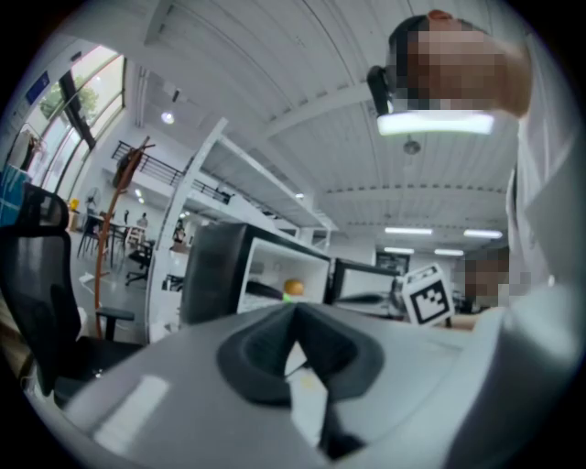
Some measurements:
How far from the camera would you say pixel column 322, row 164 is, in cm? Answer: The camera is 221.9 cm from pixel column 322, row 164.
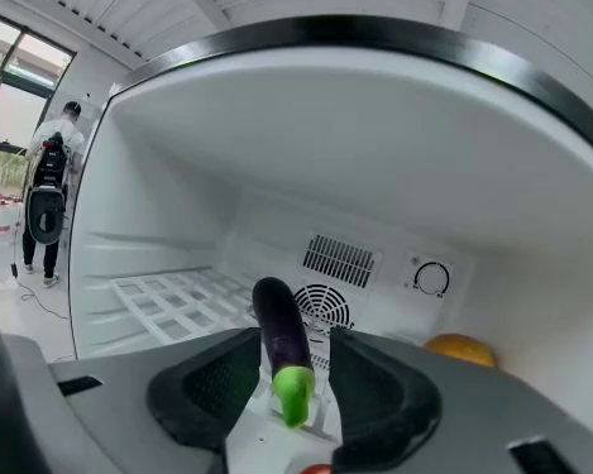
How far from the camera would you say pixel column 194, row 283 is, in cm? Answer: The camera is 21.4 cm from pixel column 194, row 283.
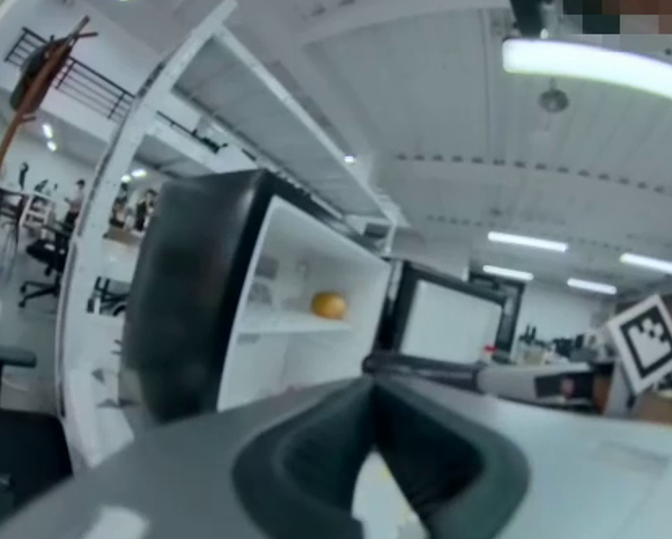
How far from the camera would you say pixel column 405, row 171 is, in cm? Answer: The camera is 300.2 cm from pixel column 405, row 171.
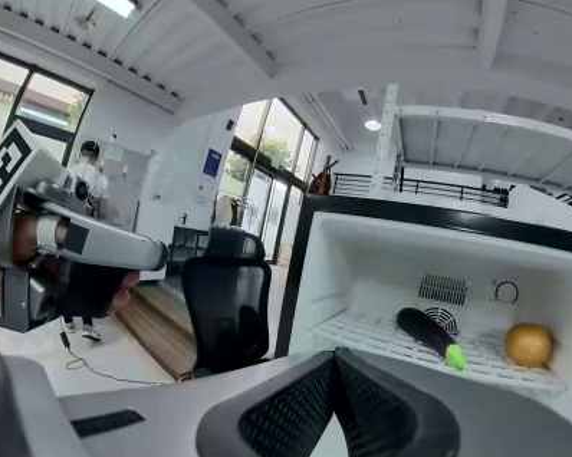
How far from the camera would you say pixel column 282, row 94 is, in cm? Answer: The camera is 205.2 cm from pixel column 282, row 94.
